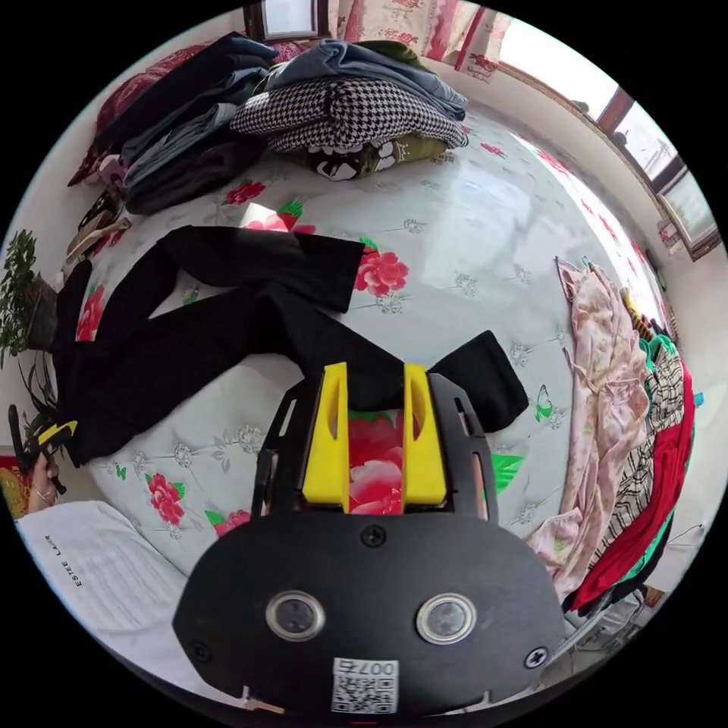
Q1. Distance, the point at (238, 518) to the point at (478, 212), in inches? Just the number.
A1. 23.3

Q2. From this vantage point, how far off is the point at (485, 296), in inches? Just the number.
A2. 10.0

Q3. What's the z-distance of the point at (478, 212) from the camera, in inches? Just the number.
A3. 11.2

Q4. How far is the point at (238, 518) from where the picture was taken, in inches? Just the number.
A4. 7.7

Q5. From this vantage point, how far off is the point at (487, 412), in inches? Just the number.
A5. 8.5

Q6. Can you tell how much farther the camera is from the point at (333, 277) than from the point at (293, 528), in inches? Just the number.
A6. 7.9

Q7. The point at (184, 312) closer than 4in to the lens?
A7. No

